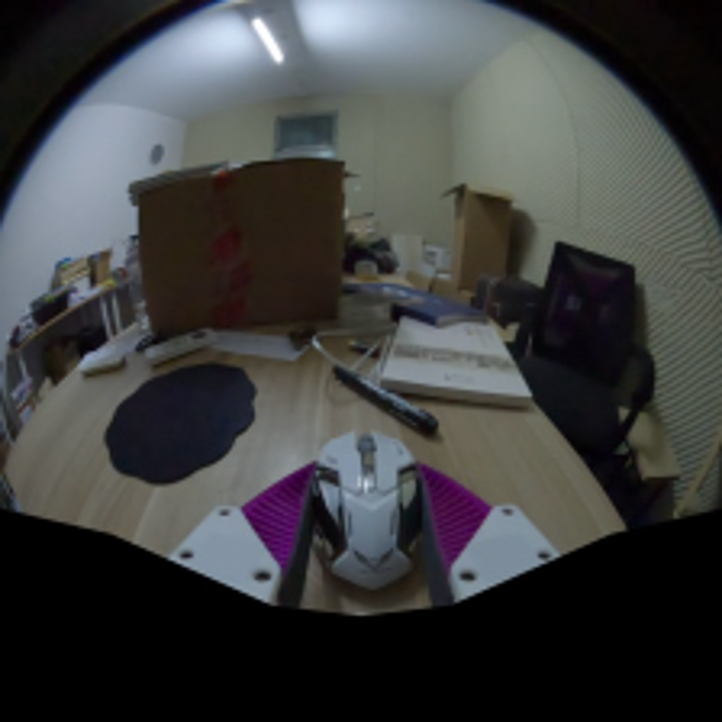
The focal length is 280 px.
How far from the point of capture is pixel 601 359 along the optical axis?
80.7 centimetres

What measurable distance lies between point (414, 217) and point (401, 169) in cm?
71.0

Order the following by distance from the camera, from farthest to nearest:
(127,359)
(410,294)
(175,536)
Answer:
(410,294), (127,359), (175,536)

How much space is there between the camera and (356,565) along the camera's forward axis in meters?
0.096

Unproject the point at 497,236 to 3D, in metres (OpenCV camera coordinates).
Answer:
(0.989, -0.895, 1.731)

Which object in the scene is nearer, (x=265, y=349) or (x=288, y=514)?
(x=288, y=514)

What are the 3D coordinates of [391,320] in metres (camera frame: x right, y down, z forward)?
(0.056, -0.074, 0.524)

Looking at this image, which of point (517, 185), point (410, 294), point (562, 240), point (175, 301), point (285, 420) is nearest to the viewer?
point (285, 420)

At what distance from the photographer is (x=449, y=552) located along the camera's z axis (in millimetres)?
70

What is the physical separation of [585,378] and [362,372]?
3.325 feet

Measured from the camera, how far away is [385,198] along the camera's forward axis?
324.5cm

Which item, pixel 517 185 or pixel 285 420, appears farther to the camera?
pixel 517 185

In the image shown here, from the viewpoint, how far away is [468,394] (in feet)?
0.940

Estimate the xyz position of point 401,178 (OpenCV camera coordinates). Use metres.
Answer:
(0.521, -2.377, 3.117)

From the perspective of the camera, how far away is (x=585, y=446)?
57.9cm

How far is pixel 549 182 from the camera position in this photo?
123.8cm

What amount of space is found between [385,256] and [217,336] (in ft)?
2.630

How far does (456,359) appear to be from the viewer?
0.349 meters

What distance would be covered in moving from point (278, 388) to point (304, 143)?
397.3cm

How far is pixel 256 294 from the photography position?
0.487 m

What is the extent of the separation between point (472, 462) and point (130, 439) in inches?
13.24

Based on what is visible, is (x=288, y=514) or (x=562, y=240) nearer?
(x=288, y=514)

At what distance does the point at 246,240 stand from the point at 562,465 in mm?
552
